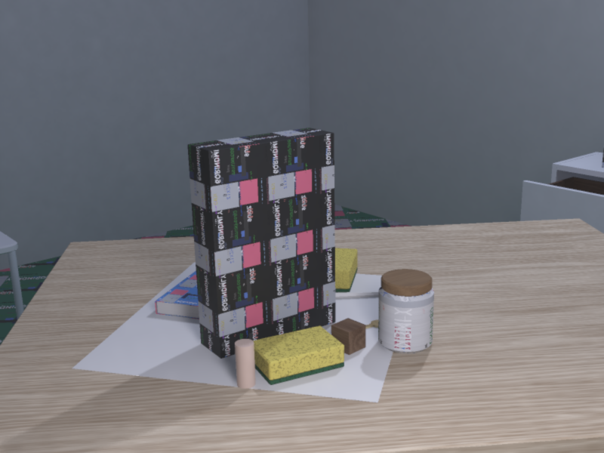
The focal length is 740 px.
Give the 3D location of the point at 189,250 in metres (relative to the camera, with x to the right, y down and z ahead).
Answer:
(-0.219, 0.046, 1.439)

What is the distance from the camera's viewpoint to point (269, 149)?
3.157 feet

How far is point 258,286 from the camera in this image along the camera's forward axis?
3.291 ft

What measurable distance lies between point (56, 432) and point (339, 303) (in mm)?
490

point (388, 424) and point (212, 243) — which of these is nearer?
point (388, 424)

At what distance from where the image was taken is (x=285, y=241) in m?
1.012

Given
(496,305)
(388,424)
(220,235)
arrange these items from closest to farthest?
(388,424) < (220,235) < (496,305)

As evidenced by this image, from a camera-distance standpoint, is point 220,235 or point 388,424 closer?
point 388,424

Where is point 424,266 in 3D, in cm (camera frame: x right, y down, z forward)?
(22.1, 7.1, 132.5)

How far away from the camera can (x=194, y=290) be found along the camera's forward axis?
117.7 centimetres

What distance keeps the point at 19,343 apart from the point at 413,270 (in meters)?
0.570

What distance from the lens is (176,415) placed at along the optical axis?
2.827 ft

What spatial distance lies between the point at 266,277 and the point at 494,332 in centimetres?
33.7

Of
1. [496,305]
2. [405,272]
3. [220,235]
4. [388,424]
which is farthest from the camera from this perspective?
[496,305]

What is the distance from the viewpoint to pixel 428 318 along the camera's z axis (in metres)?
0.988

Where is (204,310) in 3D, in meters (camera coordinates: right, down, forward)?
(-0.134, 0.115, 1.010)

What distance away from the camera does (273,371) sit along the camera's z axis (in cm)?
91.9

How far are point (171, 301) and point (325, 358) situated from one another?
302mm

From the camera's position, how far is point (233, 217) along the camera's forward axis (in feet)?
3.133

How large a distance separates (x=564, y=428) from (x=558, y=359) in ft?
0.554

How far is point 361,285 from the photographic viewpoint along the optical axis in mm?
1243

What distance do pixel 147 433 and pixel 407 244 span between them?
75.2 cm

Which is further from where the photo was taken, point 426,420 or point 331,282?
point 331,282
